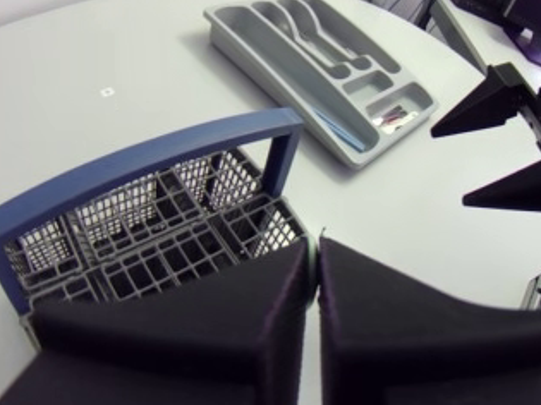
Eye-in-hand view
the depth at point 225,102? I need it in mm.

546 millimetres.

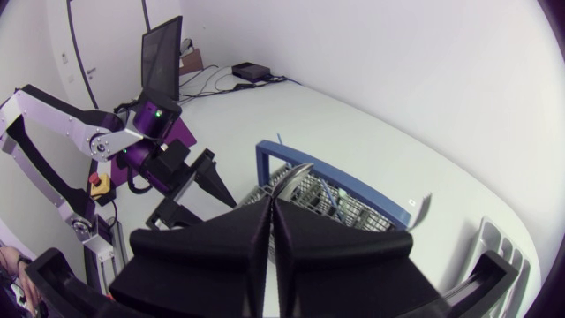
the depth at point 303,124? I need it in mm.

667 millimetres.

